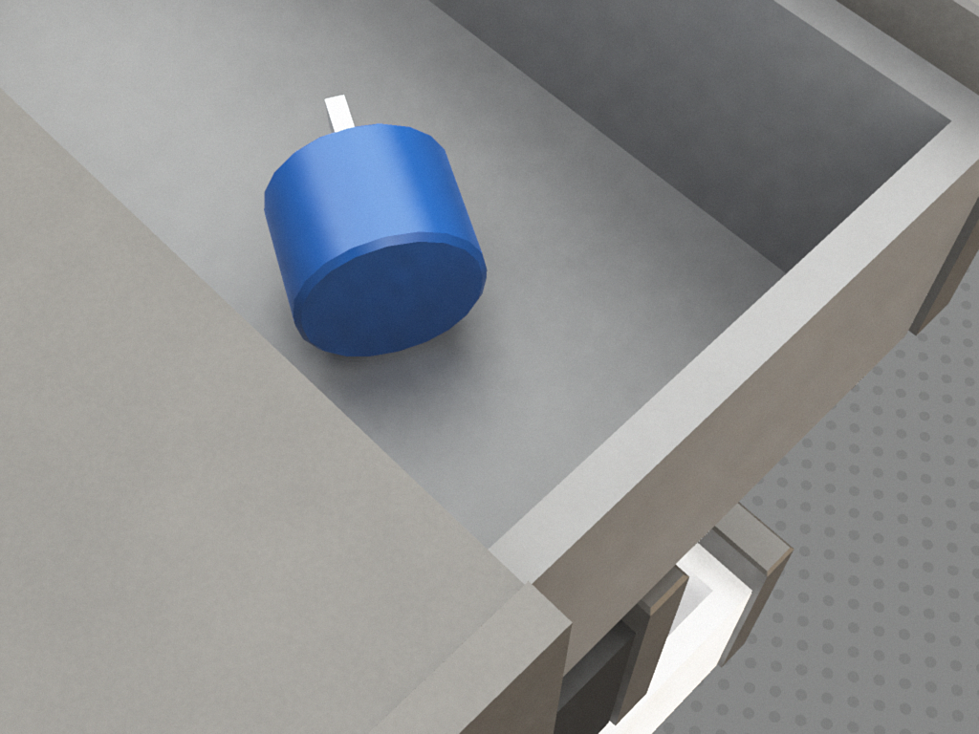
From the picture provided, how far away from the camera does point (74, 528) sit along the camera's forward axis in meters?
0.168

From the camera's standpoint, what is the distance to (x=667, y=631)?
30.6cm

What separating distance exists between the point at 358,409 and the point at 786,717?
433mm

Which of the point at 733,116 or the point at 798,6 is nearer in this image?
the point at 798,6

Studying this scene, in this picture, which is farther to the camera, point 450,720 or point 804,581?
point 804,581

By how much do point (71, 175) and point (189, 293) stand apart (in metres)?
0.028

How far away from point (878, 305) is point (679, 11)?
71 millimetres

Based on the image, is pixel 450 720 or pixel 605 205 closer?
pixel 450 720

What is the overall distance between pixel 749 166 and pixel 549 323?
2.10 inches

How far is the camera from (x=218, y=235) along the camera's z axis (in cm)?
30.4

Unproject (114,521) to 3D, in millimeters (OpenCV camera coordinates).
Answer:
(-47, 19, 169)

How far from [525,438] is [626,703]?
3.63 inches

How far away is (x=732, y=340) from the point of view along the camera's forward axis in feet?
0.694

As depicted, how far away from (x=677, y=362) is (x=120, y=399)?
0.141m

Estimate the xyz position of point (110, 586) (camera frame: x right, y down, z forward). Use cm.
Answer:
(-4.6, 2.7, 16.5)

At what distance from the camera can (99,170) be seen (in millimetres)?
313

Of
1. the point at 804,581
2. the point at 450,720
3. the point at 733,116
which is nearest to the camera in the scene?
the point at 450,720

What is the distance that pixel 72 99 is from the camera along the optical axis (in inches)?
12.71

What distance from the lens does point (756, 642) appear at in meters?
0.666

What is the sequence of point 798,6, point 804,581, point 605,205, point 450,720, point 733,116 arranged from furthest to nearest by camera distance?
point 804,581
point 605,205
point 733,116
point 798,6
point 450,720

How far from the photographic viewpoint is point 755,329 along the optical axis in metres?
0.212

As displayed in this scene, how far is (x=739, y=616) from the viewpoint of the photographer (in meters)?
0.413

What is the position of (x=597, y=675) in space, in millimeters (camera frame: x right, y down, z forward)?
(23, 65, 286)
